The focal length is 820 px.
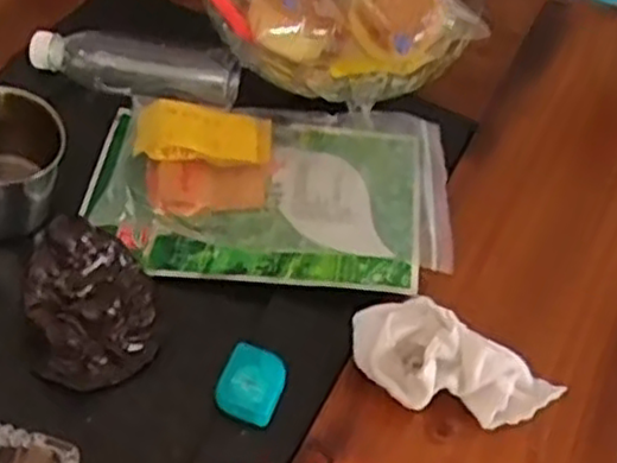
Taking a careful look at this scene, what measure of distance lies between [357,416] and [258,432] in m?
0.067

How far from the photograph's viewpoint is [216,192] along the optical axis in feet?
2.109

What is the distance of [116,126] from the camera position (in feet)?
2.329

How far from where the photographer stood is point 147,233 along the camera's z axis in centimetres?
62.2

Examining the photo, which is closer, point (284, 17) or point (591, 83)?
point (284, 17)

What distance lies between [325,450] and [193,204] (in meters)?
0.217

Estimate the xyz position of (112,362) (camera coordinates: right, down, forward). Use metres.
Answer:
(-0.132, 0.088, 0.547)

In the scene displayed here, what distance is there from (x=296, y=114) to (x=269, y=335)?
0.720 ft

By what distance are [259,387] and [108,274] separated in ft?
0.412

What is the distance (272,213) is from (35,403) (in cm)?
22.4

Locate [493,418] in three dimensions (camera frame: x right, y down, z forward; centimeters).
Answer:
(12.2, 12.3, 54.7)

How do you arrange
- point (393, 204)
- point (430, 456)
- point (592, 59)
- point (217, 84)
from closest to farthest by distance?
point (430, 456), point (393, 204), point (217, 84), point (592, 59)

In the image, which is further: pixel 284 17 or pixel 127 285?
pixel 284 17

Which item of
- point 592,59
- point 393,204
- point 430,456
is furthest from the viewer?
point 592,59

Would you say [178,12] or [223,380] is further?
[178,12]

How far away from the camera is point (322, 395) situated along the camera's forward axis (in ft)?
1.820

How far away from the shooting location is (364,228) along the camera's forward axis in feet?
2.016

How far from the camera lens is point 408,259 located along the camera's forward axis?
600 millimetres

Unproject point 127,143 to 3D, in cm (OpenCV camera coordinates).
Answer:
(-14.6, -7.1, 65.6)

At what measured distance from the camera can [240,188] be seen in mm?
649

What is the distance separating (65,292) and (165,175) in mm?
145

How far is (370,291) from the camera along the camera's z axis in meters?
0.595

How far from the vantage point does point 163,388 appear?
55.4cm
